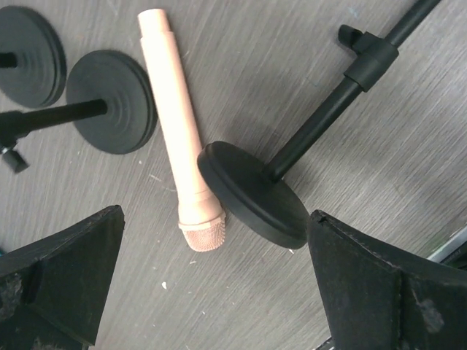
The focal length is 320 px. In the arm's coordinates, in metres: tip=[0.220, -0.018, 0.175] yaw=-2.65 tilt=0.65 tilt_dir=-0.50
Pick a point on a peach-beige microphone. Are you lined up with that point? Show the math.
Peach-beige microphone: at (201, 213)
Spot straight below the gripper: (271, 157)
Offset right in the picture ~ -0.068 m
Offset up in the picture ~ -0.067 m
Picture right, in the arm's axes = (cos(yaw), sin(yaw)) = (cos(-2.65), sin(-2.65)) = (-0.882, -0.472)
Picture up, in the arm's axes = (-sin(yaw), cos(yaw)) = (0.472, -0.882)
Move = offset right * picture right + offset up * picture up = -0.068 * (-0.882, -0.472) + (-0.067) * (0.472, -0.882) = (0.028, 0.091) m
New position = tip + move = (0.220, -0.018) + (0.028, 0.091) = (0.248, 0.073) m
Distance to move = sqrt(0.028**2 + 0.091**2) = 0.095 m
Lined up (within 0.02 m)? 0.095 >= 0.02, so no
